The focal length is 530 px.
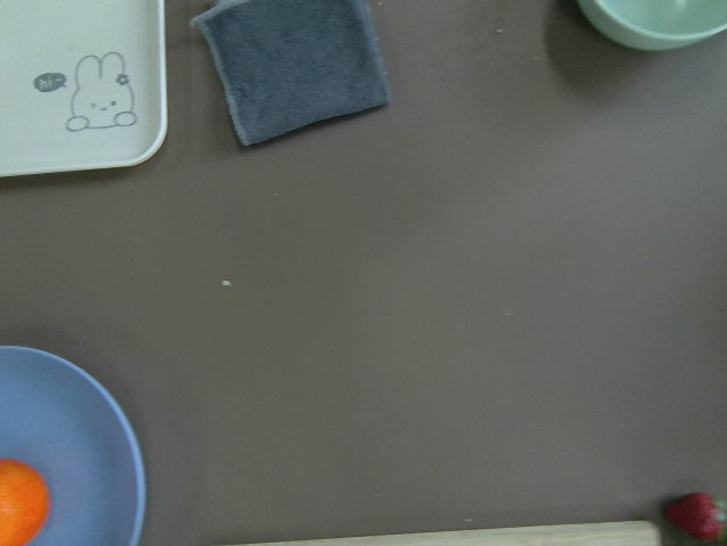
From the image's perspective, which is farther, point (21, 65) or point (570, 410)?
point (21, 65)

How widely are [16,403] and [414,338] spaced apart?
31.8cm

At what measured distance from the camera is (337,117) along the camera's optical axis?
1.359ft

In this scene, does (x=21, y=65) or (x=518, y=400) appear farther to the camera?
(x=21, y=65)

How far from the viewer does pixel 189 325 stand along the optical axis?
414 millimetres

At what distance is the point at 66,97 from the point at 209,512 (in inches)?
13.89

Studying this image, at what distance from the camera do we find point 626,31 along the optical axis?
350 mm

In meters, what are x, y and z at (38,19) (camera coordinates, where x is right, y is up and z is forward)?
(-0.274, 0.211, 0.438)

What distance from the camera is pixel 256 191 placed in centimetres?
41.6

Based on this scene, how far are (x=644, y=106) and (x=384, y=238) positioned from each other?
0.721 feet

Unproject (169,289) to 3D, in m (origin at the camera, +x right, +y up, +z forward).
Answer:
(-0.155, -0.014, 0.417)

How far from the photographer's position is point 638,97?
396 millimetres

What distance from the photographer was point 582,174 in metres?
0.40

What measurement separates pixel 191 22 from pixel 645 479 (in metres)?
0.49

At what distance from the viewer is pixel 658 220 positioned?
0.39 meters

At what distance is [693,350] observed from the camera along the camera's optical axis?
38.2cm

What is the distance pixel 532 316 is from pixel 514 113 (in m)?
0.16

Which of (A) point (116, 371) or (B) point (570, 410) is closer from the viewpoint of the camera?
(B) point (570, 410)

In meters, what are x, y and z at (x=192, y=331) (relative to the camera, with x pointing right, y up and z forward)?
(-0.136, -0.047, 0.413)

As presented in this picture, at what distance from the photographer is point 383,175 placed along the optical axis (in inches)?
16.09

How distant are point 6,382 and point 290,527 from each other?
0.25 meters
